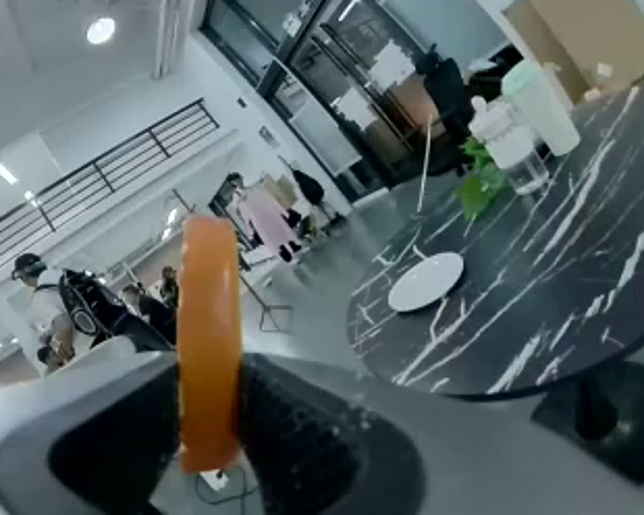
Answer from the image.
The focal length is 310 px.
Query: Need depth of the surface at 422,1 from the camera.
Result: It's 9.2 ft away.
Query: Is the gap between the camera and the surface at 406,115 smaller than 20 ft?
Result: Yes.
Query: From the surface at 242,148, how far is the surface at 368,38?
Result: The distance is about 10.8 ft.
